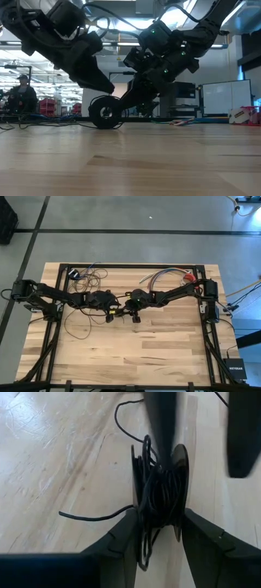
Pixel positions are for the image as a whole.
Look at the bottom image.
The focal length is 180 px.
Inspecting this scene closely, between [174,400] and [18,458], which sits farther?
[18,458]

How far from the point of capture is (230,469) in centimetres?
7.4

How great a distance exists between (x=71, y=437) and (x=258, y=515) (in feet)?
0.681

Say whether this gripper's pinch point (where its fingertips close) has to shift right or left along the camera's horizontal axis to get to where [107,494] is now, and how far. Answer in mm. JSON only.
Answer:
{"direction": "left", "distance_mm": 39}

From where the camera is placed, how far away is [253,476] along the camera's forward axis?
0.173 meters

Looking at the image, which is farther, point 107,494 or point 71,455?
point 71,455

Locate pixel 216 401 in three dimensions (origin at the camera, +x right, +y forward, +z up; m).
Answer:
(0.121, 0.236, 0.124)

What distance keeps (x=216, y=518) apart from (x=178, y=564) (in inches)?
2.11

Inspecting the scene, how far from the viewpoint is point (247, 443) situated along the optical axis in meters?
0.065

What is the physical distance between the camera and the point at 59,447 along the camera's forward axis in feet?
0.636

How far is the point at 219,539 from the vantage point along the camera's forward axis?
0.065 metres

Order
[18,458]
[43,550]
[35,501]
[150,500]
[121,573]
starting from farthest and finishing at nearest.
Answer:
1. [18,458]
2. [35,501]
3. [43,550]
4. [150,500]
5. [121,573]

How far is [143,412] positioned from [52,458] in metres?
0.124

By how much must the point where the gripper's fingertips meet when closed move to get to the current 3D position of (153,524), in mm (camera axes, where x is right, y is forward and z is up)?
(-4, 1, -4)

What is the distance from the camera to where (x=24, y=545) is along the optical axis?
0.142 metres

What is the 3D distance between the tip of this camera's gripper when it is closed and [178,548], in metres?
0.046

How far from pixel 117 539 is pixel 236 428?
0.068 meters

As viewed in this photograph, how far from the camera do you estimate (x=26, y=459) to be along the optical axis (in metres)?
0.186

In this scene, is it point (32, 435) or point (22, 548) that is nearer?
point (22, 548)

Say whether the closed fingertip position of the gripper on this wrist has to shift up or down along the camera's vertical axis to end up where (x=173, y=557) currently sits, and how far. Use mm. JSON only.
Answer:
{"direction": "down", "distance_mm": 34}

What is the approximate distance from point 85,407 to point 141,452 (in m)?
0.102

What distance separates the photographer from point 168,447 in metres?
0.066

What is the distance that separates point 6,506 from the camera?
0.159 metres

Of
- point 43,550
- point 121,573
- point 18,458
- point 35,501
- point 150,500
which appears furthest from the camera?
point 18,458

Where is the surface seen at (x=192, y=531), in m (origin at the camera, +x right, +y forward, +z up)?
(0.030, 0.081, -0.020)

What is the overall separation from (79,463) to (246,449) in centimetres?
15.3

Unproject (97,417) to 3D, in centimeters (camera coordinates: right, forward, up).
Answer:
(-4.0, 21.8, 8.9)
